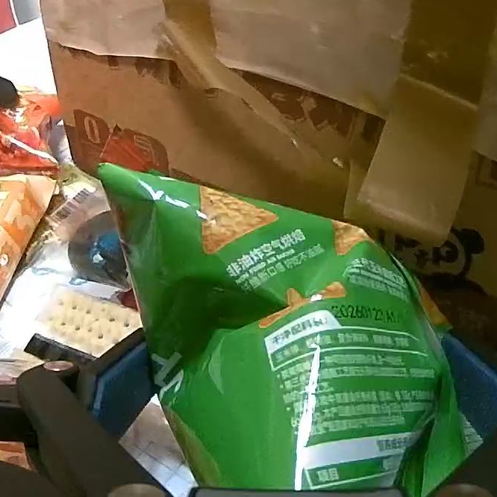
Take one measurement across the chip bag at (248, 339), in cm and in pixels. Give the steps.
Real size ≈ 6.2 cm
Opposite edges: (153, 373), (417, 281)
Size in pixels = √((417 − 153)² + (373 − 281)²) = 280 px
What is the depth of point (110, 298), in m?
0.24
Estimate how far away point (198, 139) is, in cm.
26.3
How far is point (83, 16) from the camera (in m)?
0.26
